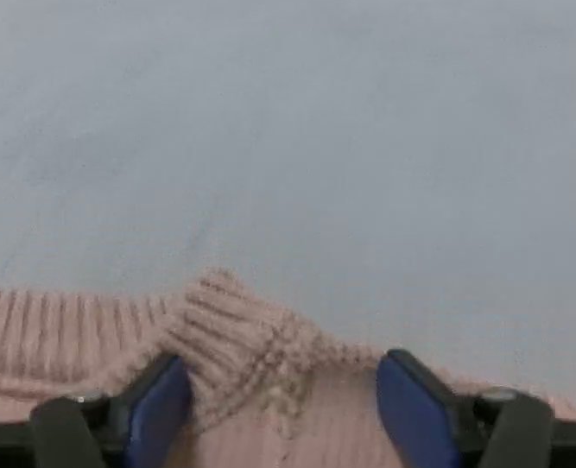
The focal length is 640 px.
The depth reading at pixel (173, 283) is 198 mm.
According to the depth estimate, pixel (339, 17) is 381 mm from the camera.
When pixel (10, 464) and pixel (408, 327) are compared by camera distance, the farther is pixel (408, 327).
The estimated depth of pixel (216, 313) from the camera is 153 mm.
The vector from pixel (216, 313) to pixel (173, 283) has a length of 49 mm.
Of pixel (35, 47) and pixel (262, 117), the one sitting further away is pixel (35, 47).
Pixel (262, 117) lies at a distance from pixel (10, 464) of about 214 mm.
